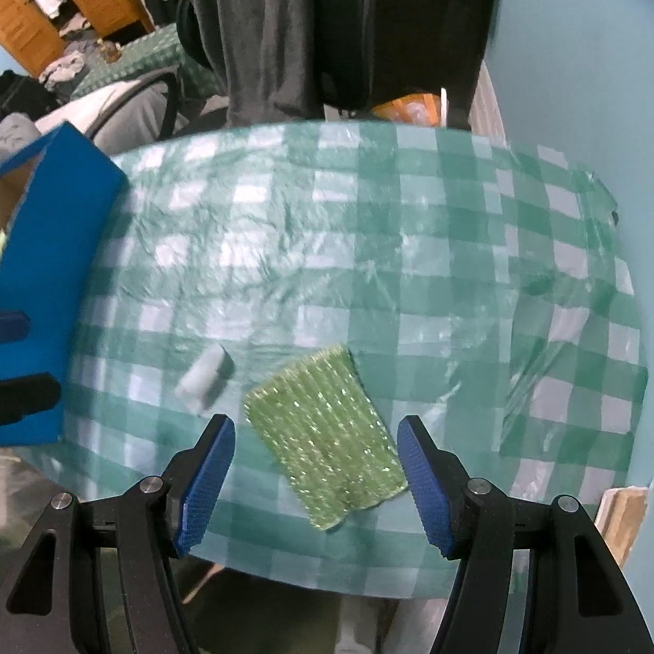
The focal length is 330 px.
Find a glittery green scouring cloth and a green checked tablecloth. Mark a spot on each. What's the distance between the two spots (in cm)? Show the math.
Glittery green scouring cloth: at (328, 440), depth ~ 19.3 cm
Green checked tablecloth: at (435, 263), depth ~ 21.4 cm
Offset across the image ~ 13.9 cm
Depth offset = 21.4 - 19.3 = 2.1 cm
Distance = sqrt(offset across the image**2 + depth offset**2) = sqrt(13.9**2 + 2.1**2) = 14.1 cm
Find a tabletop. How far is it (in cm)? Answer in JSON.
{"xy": [435, 221], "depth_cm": 21.9}
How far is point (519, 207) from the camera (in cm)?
20.9
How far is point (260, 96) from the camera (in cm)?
46.9
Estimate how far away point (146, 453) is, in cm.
22.6
